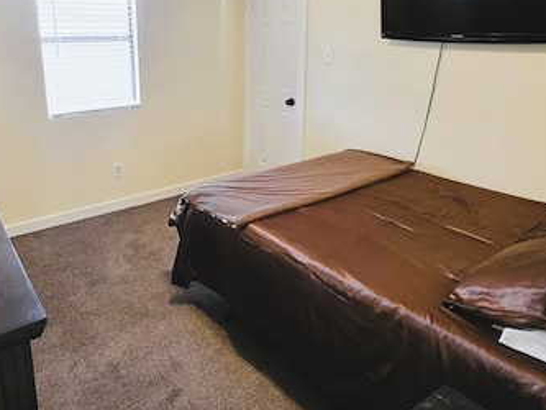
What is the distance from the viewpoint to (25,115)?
9.58 ft

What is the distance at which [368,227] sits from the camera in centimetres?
218

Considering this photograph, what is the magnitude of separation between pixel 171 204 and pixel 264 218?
190 cm

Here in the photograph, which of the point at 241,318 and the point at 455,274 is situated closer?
the point at 455,274

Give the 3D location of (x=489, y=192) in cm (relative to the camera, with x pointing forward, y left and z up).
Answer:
(272, -122, 10)

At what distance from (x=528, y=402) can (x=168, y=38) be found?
10.7ft

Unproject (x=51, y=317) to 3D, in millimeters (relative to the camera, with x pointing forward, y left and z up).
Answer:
(2389, 1230, -606)

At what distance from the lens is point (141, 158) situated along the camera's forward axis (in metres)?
3.69

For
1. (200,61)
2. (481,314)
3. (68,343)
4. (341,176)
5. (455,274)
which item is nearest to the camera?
(481,314)

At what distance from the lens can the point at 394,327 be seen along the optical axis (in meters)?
1.65

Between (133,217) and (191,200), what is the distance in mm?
1393

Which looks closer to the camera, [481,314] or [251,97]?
[481,314]

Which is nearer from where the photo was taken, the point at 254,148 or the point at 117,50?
the point at 117,50

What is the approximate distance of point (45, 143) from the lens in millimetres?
3089

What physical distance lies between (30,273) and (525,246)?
2.65 m

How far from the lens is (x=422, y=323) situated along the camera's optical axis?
159 cm

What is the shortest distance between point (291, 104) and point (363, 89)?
0.74 meters

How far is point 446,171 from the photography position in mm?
2989

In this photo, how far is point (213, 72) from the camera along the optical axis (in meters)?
3.90

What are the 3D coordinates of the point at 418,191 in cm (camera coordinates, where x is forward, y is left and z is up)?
(268, -82, 11)

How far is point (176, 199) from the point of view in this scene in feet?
13.1

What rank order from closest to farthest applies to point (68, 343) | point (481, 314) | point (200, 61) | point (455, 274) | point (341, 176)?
point (481, 314)
point (455, 274)
point (68, 343)
point (341, 176)
point (200, 61)

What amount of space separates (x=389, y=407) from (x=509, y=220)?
116cm
